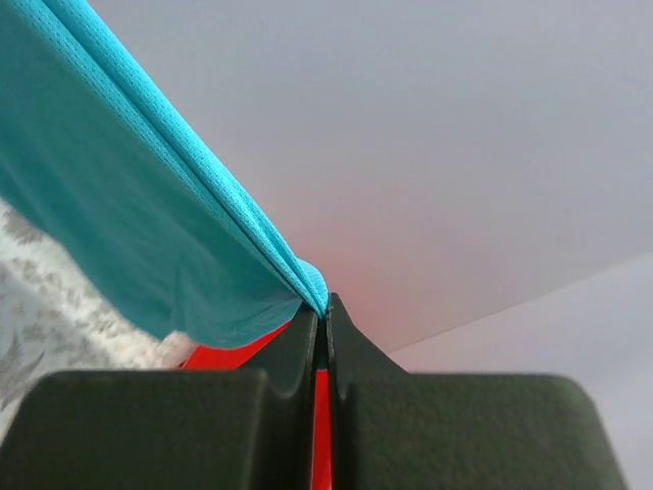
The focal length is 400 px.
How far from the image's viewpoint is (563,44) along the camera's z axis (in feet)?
1.509

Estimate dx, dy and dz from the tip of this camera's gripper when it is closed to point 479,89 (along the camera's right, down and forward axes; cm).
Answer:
(19.7, -22.5, 36.4)

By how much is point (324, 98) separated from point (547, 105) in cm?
29.4

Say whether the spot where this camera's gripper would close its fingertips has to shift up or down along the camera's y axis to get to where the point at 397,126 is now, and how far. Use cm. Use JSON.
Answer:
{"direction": "up", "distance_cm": 19.5}

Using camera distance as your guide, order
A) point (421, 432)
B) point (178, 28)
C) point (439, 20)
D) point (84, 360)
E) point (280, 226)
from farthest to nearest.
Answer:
point (280, 226)
point (178, 28)
point (84, 360)
point (439, 20)
point (421, 432)

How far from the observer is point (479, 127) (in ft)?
1.758

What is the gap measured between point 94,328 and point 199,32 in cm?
46.0

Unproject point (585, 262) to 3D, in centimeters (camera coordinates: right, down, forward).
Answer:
(37.8, 1.9, 58.1)

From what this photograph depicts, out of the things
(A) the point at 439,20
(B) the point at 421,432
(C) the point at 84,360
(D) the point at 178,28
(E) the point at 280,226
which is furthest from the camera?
(E) the point at 280,226

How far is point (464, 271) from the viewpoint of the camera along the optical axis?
65.5 cm

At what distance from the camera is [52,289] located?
1.826ft

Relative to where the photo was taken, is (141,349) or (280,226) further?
(280,226)

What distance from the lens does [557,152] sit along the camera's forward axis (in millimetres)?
521

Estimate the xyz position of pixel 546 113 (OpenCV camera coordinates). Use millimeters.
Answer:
(278, -172, 502)

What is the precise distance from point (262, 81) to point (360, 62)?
0.501 ft

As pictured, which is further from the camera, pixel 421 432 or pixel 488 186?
pixel 488 186

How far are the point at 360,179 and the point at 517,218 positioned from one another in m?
0.240

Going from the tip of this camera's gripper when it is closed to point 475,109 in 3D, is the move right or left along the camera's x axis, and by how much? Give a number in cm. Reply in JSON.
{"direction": "right", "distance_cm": 19.8}

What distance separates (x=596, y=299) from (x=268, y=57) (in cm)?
57.7

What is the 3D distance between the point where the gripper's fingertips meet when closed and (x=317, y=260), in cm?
59.6

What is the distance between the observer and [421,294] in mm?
709

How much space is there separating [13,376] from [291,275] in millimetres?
540

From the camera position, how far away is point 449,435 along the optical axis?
30mm

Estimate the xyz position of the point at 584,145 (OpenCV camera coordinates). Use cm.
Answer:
(32.8, -13.3, 50.6)

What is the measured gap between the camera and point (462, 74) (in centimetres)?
51.0

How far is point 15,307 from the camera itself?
0.518 m

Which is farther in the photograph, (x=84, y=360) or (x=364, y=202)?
(x=364, y=202)
